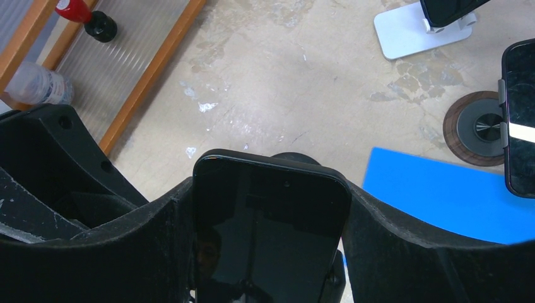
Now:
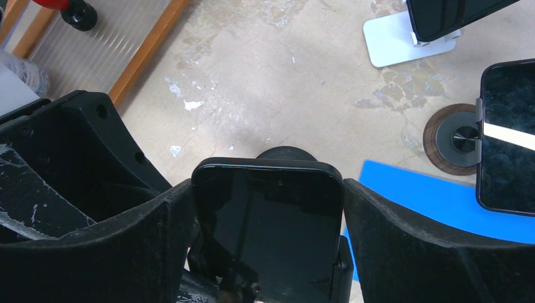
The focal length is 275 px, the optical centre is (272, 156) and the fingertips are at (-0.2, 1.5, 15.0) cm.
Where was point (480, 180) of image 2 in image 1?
[509, 165]
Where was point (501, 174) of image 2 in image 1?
[532, 157]
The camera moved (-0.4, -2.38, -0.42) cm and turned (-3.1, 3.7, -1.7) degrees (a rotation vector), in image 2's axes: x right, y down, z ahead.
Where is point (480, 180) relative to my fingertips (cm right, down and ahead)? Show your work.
Same point in image 1: (509, 165)
Lens distortion: small
Corrected for the turn = (509, 165) rotated by (3.1, -3.7, 1.7) degrees = (479, 156)
Disparity in y = 156 - 180 = -24 px
Pixels from centre = 156 - 156 = 0 px
Depth = (focal length · move down - pixels from centre · move ahead) / disparity = (275 · (-2.38) - 0 · (-0.42)) / (-24) = (-654.5 - 0) / (-24) = -654.5 / (-24) = 27.3 cm
Right of the camera ≈ 21.0 cm
Down from the camera ≈ 2.4 cm
From the fingertips = (right, down, depth) - fingertips = (21.0, 2.4, 27.3) - (-0.2, 1.5, 15.0) = (21.2, 0.9, 12.3) cm
Between the fingers? no
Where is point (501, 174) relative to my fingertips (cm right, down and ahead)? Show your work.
Same point in image 1: (532, 157)
Lens distortion: small
Corrected for the turn = (532, 157) rotated by (3.1, -3.7, 1.7) degrees = (500, 150)
Disparity in y = 150 - 174 = -24 px
Pixels from centre = 150 - 156 = -6 px
Depth = (focal length · move down - pixels from centre · move ahead) / disparity = (275 · (-2.38) - (-6) · (-0.42)) / (-24) = (-654.5 - 2.52) / (-24) = -657.02 / (-24) = 27.4 cm
Right of the camera ≈ 23.1 cm
Down from the camera ≈ 1.9 cm
From the fingertips = (right, down, depth) - fingertips = (23.1, 1.9, 27.4) - (-0.2, 1.5, 15.0) = (23.3, 0.4, 12.4) cm
Between the fingers? no
